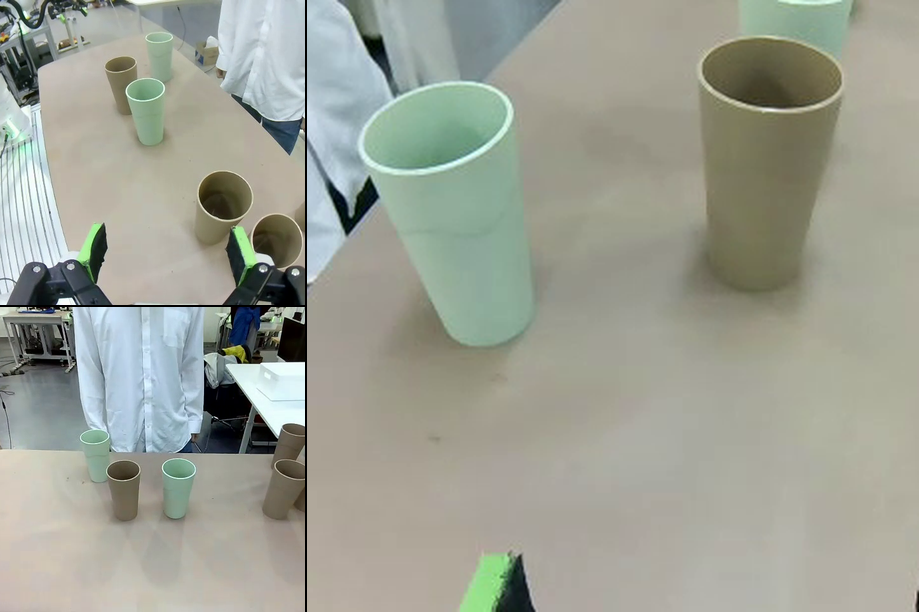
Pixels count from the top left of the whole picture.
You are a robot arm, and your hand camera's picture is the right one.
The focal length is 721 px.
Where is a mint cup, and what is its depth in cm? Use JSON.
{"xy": [453, 211], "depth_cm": 37.8}
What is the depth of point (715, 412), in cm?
44.9
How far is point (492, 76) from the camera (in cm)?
70.0
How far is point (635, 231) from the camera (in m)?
0.550
